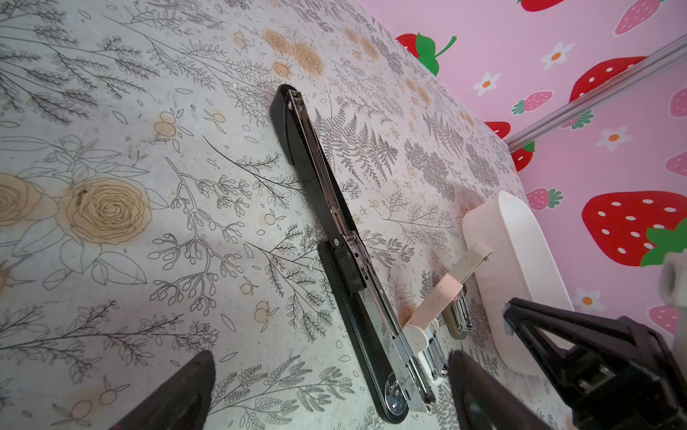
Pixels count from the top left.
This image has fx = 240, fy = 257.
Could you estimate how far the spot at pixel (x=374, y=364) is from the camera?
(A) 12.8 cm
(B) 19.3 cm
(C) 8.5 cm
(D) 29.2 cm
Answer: B
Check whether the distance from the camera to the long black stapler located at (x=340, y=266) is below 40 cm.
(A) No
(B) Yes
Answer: B
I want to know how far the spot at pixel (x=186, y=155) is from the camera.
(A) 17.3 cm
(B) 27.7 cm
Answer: A
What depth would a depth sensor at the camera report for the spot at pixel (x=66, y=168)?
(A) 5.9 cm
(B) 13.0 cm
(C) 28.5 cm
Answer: B
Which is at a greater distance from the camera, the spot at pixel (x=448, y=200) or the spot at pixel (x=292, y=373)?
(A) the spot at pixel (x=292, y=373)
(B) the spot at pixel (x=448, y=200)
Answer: B
